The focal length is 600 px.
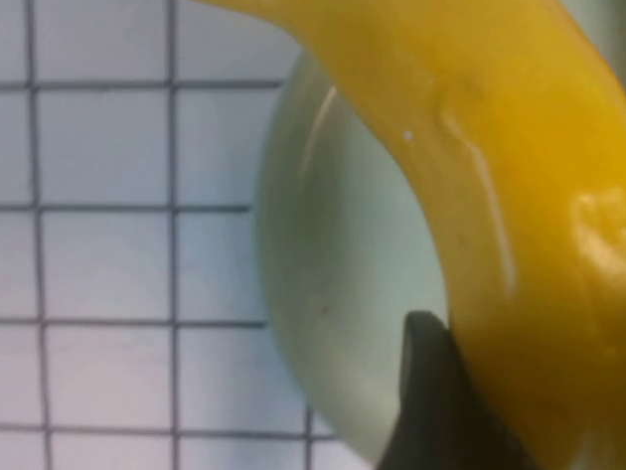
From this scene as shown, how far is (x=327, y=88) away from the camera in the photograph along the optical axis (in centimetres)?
20.1

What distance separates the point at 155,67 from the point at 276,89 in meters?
0.04

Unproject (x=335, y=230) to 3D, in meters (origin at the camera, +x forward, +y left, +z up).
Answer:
(0.206, -0.008, 0.002)

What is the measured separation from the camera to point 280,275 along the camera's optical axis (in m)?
0.20

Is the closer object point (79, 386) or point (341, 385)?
point (341, 385)

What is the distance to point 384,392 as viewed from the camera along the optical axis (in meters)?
0.20

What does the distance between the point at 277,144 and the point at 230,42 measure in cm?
4.0

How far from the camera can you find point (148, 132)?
215mm

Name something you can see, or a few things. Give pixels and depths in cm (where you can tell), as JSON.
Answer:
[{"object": "plate", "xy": [343, 254], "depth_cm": 20.7}, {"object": "banana", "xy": [512, 165]}]

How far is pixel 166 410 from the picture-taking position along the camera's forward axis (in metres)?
0.22

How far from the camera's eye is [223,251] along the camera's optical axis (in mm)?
215

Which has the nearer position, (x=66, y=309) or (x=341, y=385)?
(x=341, y=385)

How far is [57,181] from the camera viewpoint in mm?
220

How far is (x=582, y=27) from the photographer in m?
0.19

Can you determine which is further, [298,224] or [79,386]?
[79,386]

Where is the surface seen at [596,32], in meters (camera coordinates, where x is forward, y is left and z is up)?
(0.192, -0.089, 0.064)

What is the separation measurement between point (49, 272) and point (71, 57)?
7.8 centimetres

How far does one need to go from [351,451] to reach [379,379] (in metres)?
0.03
